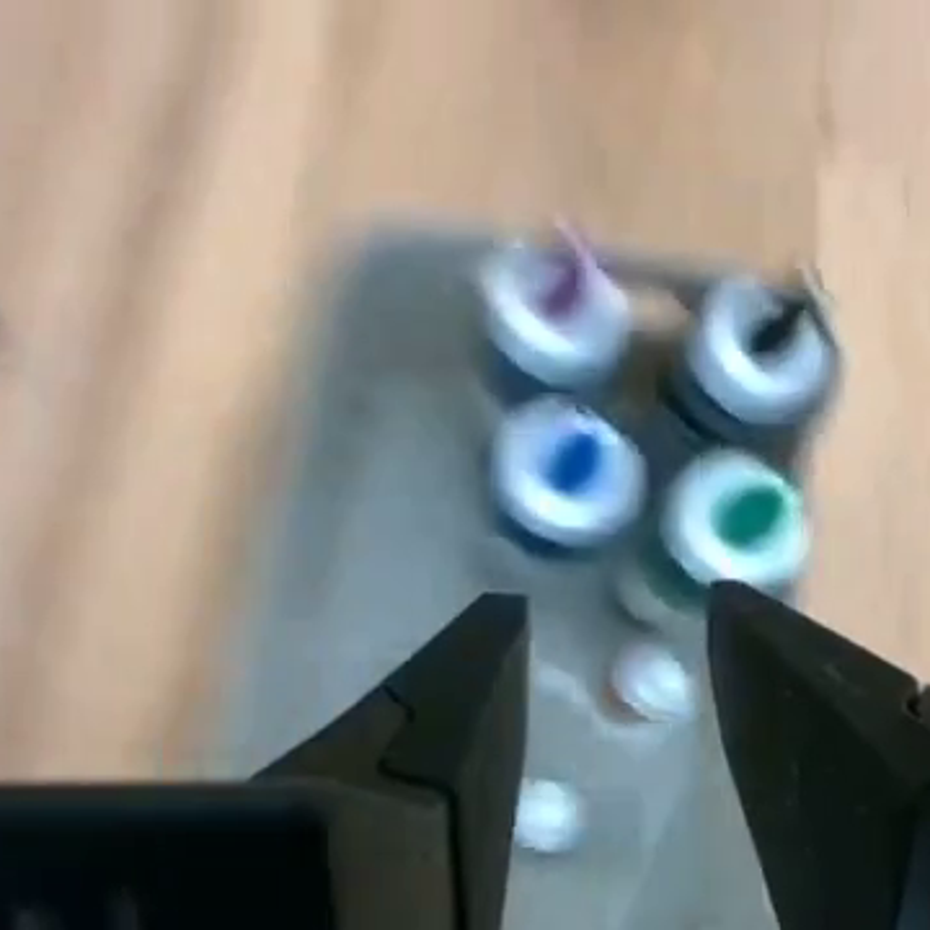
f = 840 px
Q: The gripper should steer clear of the small white cap @ [548, 825]. Does that mean moving down or up in the image?
A) up B) down
A: A)
Q: To drag the small white cap @ [548, 825] across to the small bottle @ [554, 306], does it go up or down in the image?
A) down B) up
A: B)
Q: Horizontally speaking, would a leftward step take the gripper away from the tray @ [375, 546]?
A) Yes B) No
A: B)
Q: If the robot picked up the tray @ [375, 546], which horizontal direction would it need to carry it to reach the small bottle?
A) left B) right
A: B)
Q: To put the small white cap @ [548, 825] where the tray @ [375, 546] is, should it go right or left in the photo?
A) left B) right
A: A)
Q: Toward the small bottle, does the tray @ [375, 546] need to move up or down in the image?
A) up B) down
A: A)
